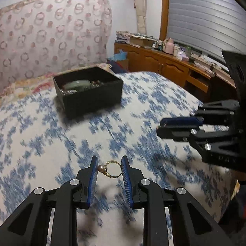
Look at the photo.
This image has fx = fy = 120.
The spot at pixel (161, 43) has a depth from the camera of 1527 millimeters.
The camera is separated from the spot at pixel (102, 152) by 176 millimeters.
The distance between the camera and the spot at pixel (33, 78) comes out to 980 millimeters.
